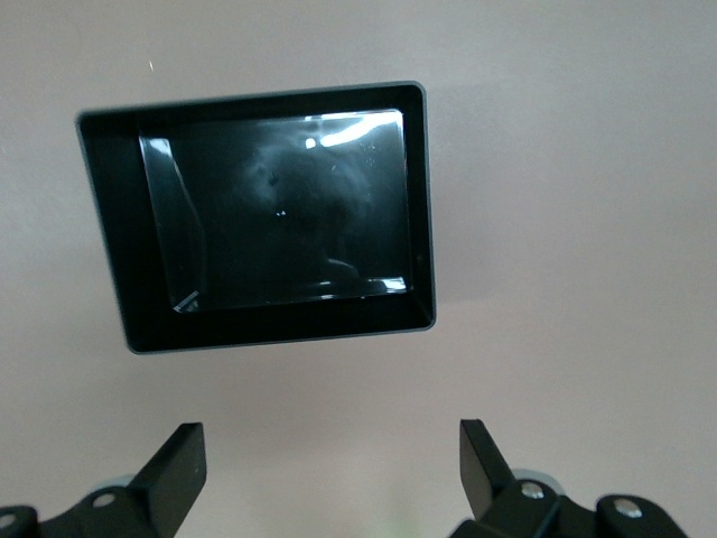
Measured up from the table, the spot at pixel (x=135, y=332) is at 8.1 cm.
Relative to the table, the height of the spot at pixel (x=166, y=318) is 1.8 cm.
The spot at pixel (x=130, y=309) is 7.9 cm above the table.
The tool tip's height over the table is 37.0 cm.
